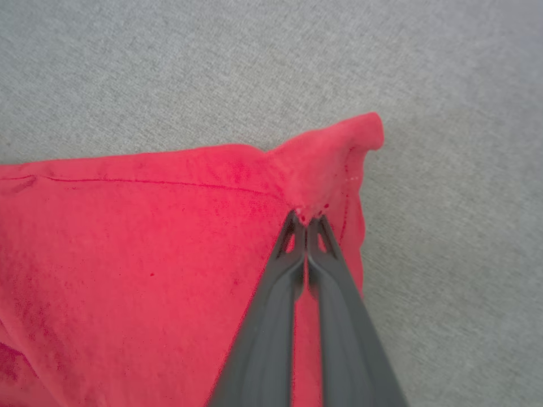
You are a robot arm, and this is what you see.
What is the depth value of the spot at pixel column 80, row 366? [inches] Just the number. 6.5
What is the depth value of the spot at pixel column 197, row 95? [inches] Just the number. 6.9
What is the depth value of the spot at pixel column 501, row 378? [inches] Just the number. 5.9
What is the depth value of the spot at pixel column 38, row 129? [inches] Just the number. 7.4
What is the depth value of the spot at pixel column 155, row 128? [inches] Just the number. 7.0
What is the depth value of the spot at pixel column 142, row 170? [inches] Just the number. 6.7
